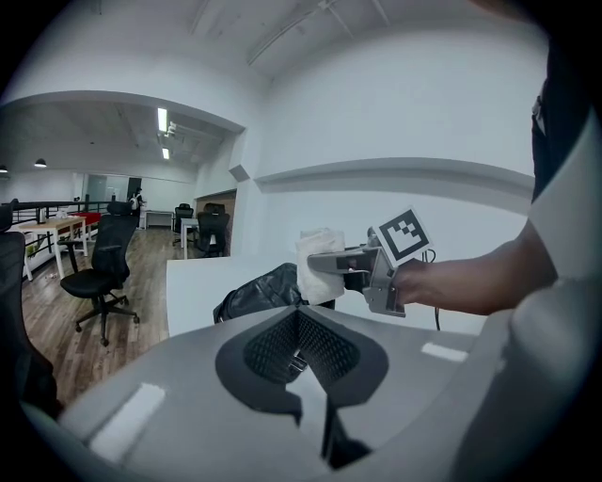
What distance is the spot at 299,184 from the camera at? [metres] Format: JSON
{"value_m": 1.304}
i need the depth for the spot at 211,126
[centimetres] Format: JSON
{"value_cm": 266.9}
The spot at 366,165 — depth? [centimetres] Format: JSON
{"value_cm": 80.8}
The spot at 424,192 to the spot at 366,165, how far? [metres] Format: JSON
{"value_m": 0.395}
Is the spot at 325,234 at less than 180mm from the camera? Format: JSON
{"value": false}
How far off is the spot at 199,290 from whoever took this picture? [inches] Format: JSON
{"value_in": 18.8}
